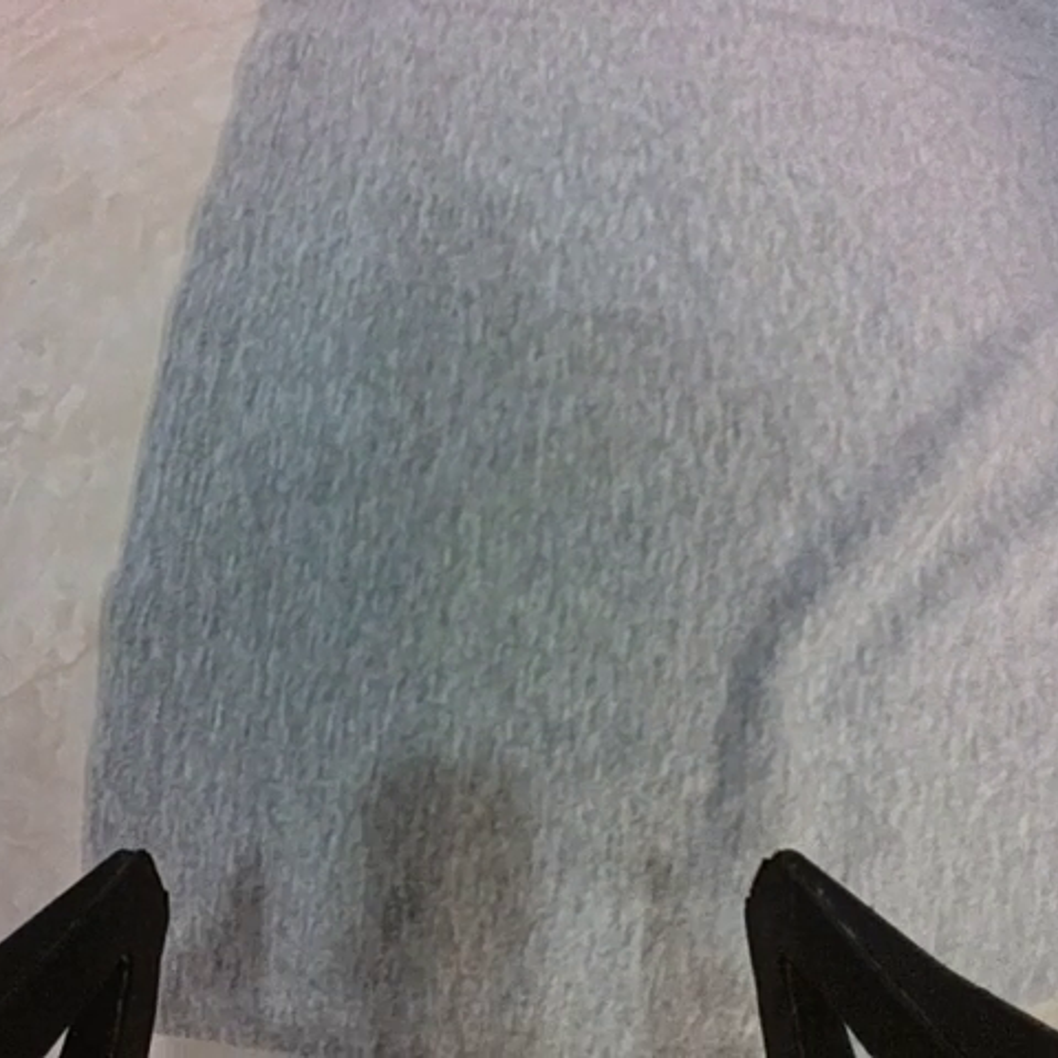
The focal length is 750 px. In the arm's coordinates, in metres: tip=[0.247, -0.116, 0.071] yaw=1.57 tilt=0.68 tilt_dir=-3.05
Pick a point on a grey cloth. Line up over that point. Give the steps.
Grey cloth: at (651, 494)
Where the gripper would land: (477, 825)
Error right in the picture ≈ 0.041 m
Error up in the picture ≈ 0.076 m
Picture right, in the arm's axes = (cos(yaw), sin(yaw)) = (cos(1.57), sin(1.57)) = (0.001, 1.000)
Picture up, in the arm's axes = (-sin(yaw), cos(yaw)) = (-1.000, 0.001)
Move = error right × picture right + error up × picture up = 0.041 × (0.001, 1.000) + 0.076 × (-1.000, 0.001) = (-0.076, 0.041) m
New position = tip + move = (0.247, -0.116) + (-0.076, 0.041) = (0.171, -0.075) m
Length of the move = √((-0.076)² + 0.041²) = 0.086 m
Lined up to begin with (within 0.02 m)? 0.086 ≥ 0.02, so no
